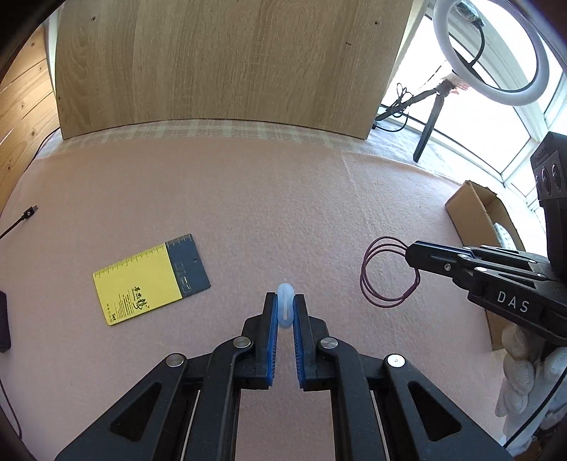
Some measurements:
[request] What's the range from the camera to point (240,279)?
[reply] 16.4cm
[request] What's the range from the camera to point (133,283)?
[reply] 13.9cm
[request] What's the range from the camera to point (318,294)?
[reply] 17.1cm
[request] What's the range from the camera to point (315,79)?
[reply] 24.5cm
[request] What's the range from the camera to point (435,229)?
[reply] 25.1cm
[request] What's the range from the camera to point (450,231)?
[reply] 26.2cm
